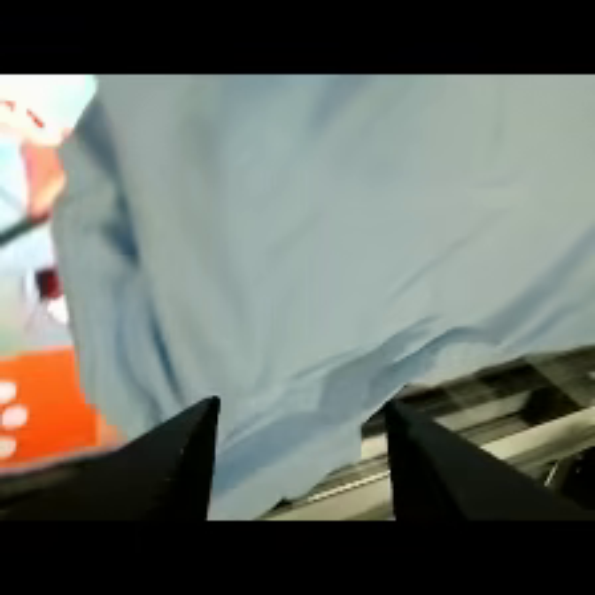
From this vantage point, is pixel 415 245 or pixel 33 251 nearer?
pixel 33 251

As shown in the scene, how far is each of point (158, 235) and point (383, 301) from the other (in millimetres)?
185

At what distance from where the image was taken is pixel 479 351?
54.6cm

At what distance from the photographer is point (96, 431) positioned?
36.2cm

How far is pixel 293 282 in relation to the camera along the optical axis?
0.393 m

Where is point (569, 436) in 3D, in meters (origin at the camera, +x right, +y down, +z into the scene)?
(0.317, 0.140, 0.692)

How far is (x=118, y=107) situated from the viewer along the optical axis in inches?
11.10

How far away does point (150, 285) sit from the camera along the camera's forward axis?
13.26 inches

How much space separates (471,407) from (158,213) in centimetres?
38.8

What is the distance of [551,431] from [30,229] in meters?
0.555

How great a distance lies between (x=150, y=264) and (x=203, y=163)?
0.059m

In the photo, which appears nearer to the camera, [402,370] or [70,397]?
[70,397]

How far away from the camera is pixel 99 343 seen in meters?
0.336

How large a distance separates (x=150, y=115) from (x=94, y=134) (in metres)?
0.027

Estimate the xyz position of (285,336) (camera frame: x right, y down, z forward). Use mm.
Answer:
(5, 18, 410)

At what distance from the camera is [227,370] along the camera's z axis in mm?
395

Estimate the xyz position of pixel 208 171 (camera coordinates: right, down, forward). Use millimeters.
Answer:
(-35, -69, 323)

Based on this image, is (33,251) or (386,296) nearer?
(33,251)

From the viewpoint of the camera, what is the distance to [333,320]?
16.83 inches

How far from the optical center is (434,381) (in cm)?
53.4

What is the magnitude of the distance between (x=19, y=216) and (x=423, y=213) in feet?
0.845
